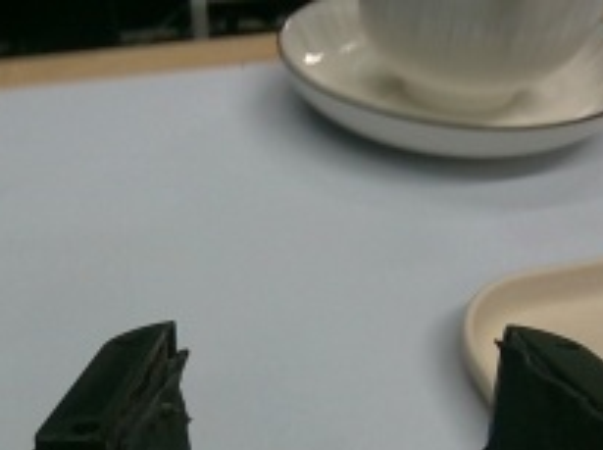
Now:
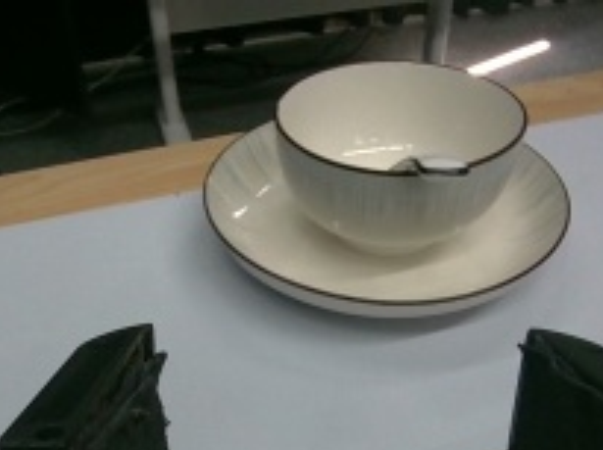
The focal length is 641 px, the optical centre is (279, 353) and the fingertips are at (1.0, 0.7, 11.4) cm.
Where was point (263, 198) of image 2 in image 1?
[336, 58]
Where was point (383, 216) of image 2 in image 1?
[471, 45]
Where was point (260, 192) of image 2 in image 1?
[337, 52]
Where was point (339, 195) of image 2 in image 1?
[425, 20]
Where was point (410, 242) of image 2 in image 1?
[496, 88]
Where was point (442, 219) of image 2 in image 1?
[530, 52]
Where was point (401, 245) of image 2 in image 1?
[487, 93]
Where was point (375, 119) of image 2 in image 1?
out of view
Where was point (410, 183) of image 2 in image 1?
[500, 5]
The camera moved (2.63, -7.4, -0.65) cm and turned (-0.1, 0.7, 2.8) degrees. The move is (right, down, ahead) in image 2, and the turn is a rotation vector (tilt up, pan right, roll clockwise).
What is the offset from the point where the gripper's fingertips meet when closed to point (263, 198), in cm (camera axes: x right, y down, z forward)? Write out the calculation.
Same point in image 1: (336, 58)
Lens distortion: small
Corrected for the turn = (336, 58) rotated by (0.1, -0.7, -2.8) degrees = (314, 55)
Parallax in y = 55 - 198 = -143 px
Pixels from centre = 55 - 353 = -298 px
Depth = (focal length * move down - pixels from centre * move ahead) / parallax = (641 * (-7.4) - (-298) * (-0.65)) / (-143) = (-4743.4 - 193.7) / (-143) = -4937.1 / (-143) = 34.5 cm
Right of the camera = (x - centre x) * depth / focal length = (263 - 279) * 34.5 / 641 = -0.9 cm
Down from the camera = (y - centre y) * depth / focal length = (198 - 353) * 34.5 / 641 = -8.3 cm
Offset = (right, down, depth) - fingertips = (-0.9, -8.3, 34.5) - (1.0, 0.7, 11.4) = (-1.9, -9.0, 23.1) cm
Is that point where the fingertips would close? no
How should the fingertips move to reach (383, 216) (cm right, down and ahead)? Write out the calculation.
Same point in image 1: (471, 45)
Lens distortion: small
Corrected for the turn = (471, 45) rotated by (0.1, -0.7, -2.8) degrees = (447, 36)
Parallax in y = 36 - 216 = -180 px
Pixels from centre = 36 - 353 = -317 px
Depth = (focal length * move down - pixels from centre * move ahead) / parallax = (641 * (-7.4) - (-317) * (-0.65)) / (-180) = (-4743.4 - 206.05) / (-180) = -4949.45 / (-180) = 27.5 cm
Right of the camera = (x - centre x) * depth / focal length = (383 - 279) * 27.5 / 641 = 4.5 cm
Down from the camera = (y - centre y) * depth / focal length = (216 - 353) * 27.5 / 641 = -5.9 cm
Offset = (right, down, depth) - fingertips = (4.5, -5.9, 27.5) - (1.0, 0.7, 11.4) = (3.5, -6.6, 16.1) cm
Is that point where the fingertips would close? no
